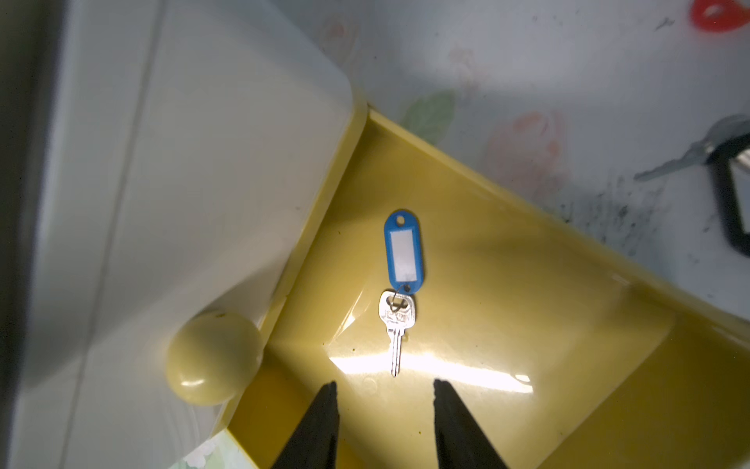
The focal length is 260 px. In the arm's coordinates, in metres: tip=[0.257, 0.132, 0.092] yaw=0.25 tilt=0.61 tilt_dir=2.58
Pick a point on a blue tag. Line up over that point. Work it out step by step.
Blue tag: pixel (402, 227)
Where the gripper would land: (435, 324)
Gap right in the picture ~ -0.020 m
Gap up in the picture ~ 0.058 m
Picture right, in the arm's axes = (cos(yaw), sin(yaw)) = (cos(0.25), sin(0.25)) = (0.969, 0.247)
Picture up, in the arm's axes = (-sin(yaw), cos(yaw)) = (-0.247, 0.969)
Move = gap right * picture right + gap up * picture up = -0.020 * (0.969, 0.247) + 0.058 * (-0.247, 0.969) = (-0.034, 0.051) m
Target = tip + move = (0.257, 0.132) + (-0.034, 0.051) = (0.223, 0.183) m
Distance to move = sqrt((-0.034)**2 + 0.051**2) = 0.061 m
Lined up before the move (within 0.02 m)? 0.061 >= 0.02, so no
